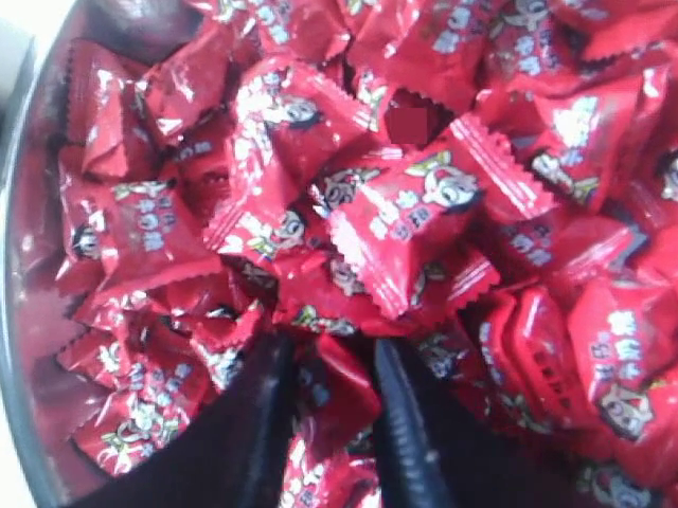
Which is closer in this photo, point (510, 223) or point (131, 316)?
point (510, 223)

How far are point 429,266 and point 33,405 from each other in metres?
0.13

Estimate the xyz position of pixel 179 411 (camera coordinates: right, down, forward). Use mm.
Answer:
(-43, 49, 143)

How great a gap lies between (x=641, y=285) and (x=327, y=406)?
2.62 inches

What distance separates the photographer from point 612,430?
0.332 feet

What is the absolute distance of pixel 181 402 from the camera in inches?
5.63

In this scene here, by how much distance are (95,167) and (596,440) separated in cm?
13.9

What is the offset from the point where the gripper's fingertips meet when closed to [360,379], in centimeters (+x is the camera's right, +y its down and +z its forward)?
(0.5, -0.3, -2.0)

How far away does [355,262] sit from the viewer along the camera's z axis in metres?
0.11

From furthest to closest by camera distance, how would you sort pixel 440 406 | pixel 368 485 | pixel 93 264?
pixel 93 264 > pixel 368 485 > pixel 440 406

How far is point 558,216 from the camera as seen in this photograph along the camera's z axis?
0.11 m

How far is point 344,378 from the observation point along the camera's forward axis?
10.1 cm

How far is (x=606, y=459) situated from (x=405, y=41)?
0.09 metres

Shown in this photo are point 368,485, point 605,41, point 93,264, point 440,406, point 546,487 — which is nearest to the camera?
point 546,487

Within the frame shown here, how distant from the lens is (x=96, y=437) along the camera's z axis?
0.531ft

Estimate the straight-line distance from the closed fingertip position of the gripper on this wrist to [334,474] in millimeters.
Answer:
26

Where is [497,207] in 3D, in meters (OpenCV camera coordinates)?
(0.033, -0.005, 0.106)

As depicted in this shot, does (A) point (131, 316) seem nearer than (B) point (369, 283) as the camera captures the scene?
No

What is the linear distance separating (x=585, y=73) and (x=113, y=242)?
0.11 metres

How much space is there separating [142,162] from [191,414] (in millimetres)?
69

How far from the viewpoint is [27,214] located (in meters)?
0.16

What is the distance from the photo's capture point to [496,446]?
73 mm

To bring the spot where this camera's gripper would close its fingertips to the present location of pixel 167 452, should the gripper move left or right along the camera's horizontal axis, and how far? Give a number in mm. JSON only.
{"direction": "left", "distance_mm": 22}

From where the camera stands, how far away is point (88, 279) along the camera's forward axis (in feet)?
0.54

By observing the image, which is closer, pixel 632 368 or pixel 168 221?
pixel 632 368

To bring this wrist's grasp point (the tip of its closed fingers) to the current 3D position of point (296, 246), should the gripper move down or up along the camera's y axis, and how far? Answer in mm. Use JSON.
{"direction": "up", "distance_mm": 28}

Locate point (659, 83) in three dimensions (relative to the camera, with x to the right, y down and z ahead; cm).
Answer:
(5.8, -2.7, 9.4)
